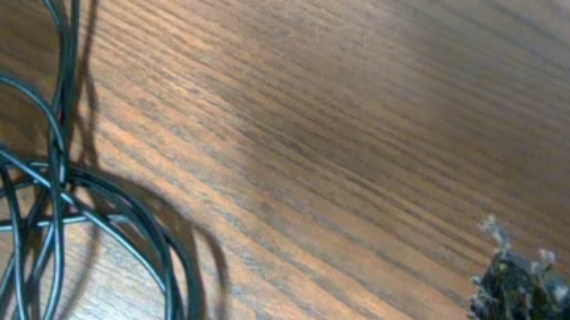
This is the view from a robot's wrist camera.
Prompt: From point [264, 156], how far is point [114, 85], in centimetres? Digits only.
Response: 8.9

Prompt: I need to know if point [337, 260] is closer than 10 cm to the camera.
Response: no

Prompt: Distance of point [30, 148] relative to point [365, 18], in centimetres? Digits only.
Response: 19.4

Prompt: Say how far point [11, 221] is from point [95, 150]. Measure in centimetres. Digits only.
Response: 5.4

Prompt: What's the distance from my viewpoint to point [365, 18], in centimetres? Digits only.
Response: 28.8

